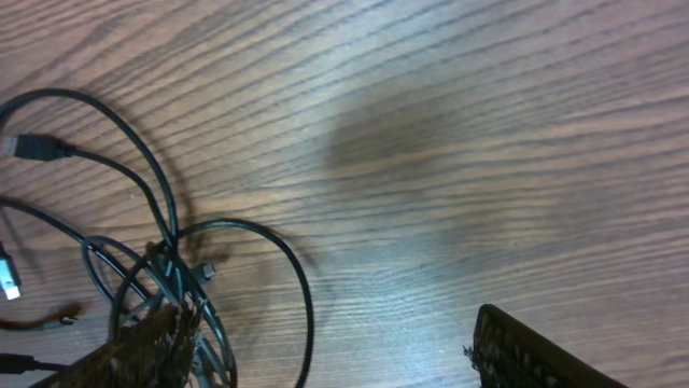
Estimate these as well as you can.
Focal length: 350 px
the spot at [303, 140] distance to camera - 21.3cm
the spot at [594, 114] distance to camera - 18.7cm
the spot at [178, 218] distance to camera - 24.0cm
